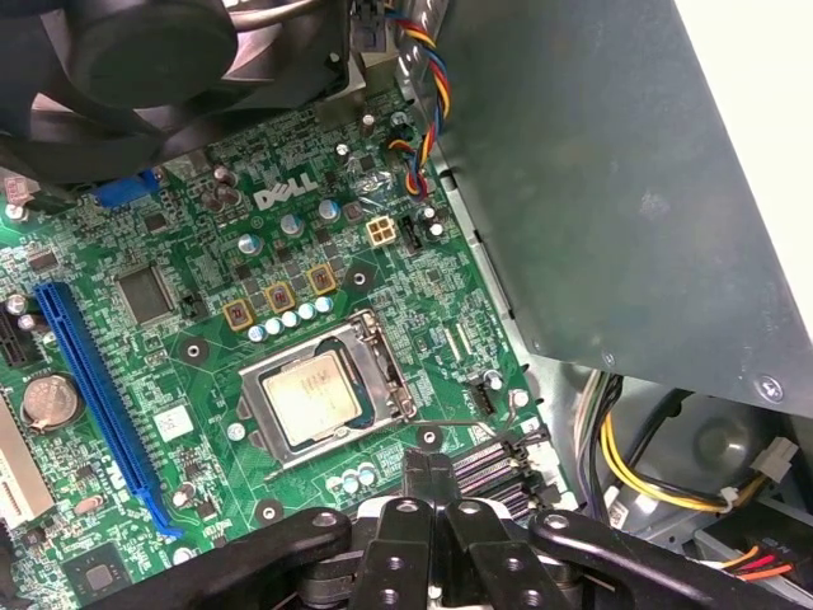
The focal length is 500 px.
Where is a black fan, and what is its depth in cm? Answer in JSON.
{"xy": [167, 65], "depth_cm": 11.4}
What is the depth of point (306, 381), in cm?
20.7
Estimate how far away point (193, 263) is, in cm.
20.8
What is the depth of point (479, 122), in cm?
17.7
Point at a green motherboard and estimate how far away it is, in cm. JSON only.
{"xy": [192, 254], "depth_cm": 20.7}
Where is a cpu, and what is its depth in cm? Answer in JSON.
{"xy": [311, 398], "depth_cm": 20.8}
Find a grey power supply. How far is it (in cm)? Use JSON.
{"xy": [597, 167], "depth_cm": 12.1}
